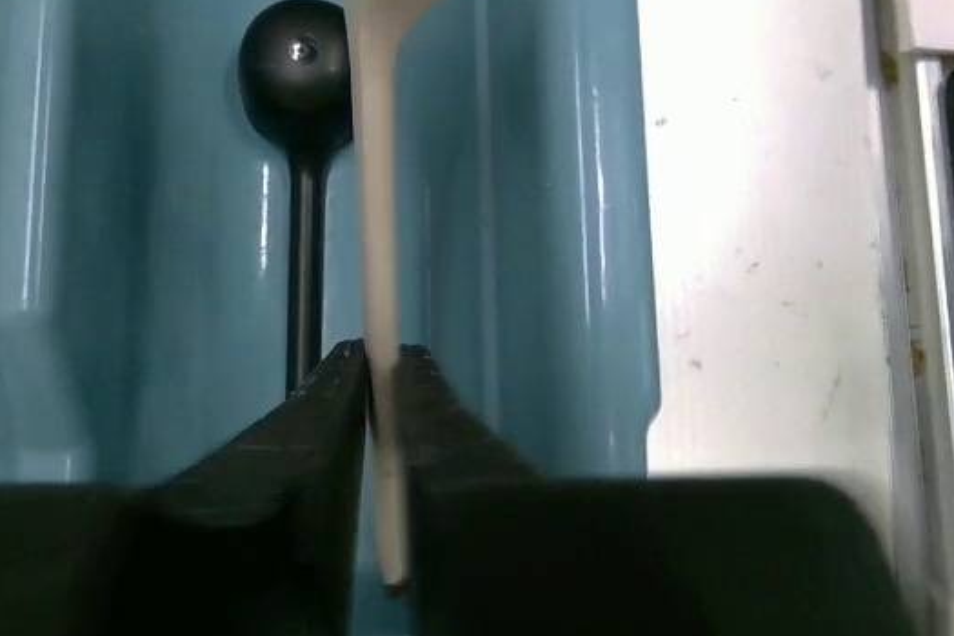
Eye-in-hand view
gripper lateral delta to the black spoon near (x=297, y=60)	left by 0.027 m
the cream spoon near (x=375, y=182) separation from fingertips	0.048 m
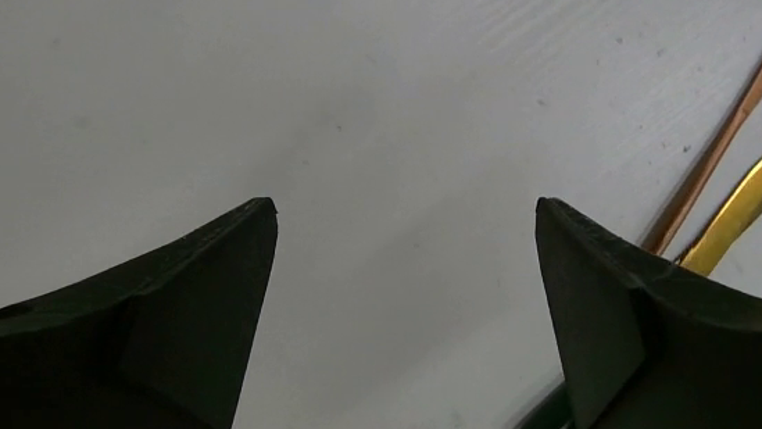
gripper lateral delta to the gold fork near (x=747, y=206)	right by 0.165 m
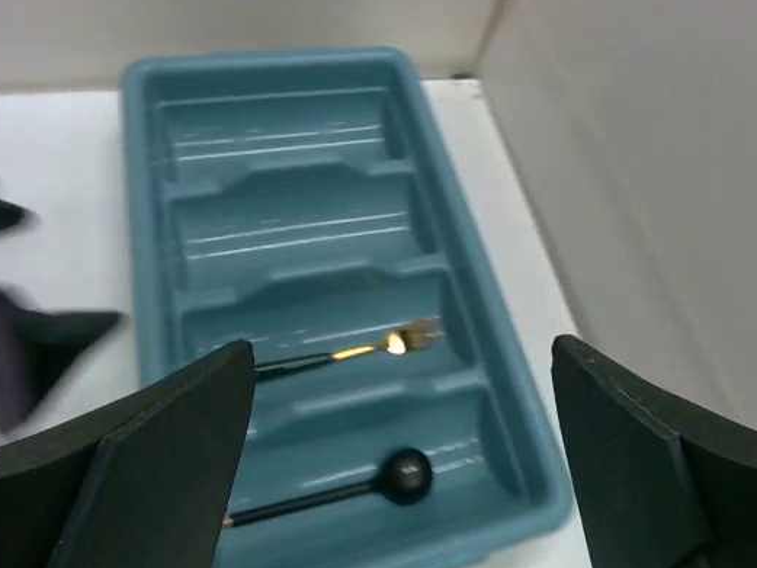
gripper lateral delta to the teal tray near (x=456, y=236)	right by 0.039 m
